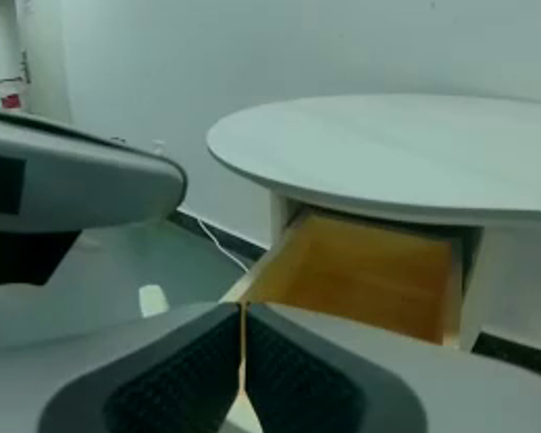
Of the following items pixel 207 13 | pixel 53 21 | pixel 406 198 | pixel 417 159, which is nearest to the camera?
pixel 406 198

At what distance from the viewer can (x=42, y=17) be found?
1901mm

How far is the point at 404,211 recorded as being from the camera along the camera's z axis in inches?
8.75

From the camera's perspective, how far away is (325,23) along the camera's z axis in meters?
0.762

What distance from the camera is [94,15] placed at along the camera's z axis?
1443 millimetres

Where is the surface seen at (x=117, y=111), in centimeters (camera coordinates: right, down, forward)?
(-90.9, -60.0, 165.1)

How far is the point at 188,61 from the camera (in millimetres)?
1143

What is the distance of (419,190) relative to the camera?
9.36 inches

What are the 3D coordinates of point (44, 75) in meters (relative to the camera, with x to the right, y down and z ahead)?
(-2.027, -1.184, 2.205)

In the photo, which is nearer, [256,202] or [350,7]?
[350,7]

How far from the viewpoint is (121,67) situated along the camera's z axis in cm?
145.8

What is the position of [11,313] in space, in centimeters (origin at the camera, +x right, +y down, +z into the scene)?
(-110.4, 47.0, 112.2)

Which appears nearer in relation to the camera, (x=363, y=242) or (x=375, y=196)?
(x=375, y=196)

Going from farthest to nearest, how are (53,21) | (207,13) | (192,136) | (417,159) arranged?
1. (53,21)
2. (192,136)
3. (207,13)
4. (417,159)

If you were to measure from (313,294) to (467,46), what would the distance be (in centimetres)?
63.8

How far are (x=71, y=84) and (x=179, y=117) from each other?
53.44 inches

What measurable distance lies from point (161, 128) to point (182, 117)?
193mm

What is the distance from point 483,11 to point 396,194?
2.108 feet

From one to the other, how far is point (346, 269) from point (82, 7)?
215.9 centimetres

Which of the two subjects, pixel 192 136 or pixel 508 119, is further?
pixel 192 136

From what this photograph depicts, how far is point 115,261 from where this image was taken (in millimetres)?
1464

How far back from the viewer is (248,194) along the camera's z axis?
1.248 meters

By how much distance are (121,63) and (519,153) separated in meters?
1.746
